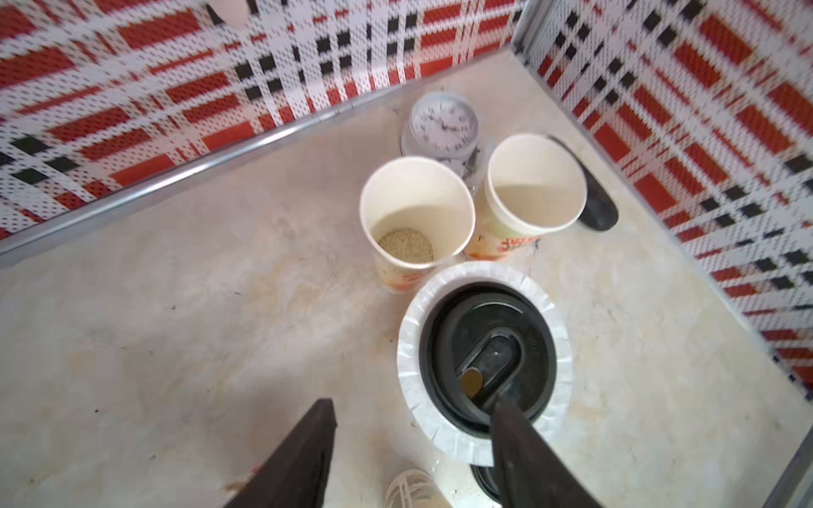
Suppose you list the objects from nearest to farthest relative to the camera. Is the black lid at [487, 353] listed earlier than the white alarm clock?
yes
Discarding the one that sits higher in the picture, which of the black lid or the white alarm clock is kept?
the black lid
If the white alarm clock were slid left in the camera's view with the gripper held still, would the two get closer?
yes
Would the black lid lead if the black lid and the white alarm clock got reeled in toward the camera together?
yes
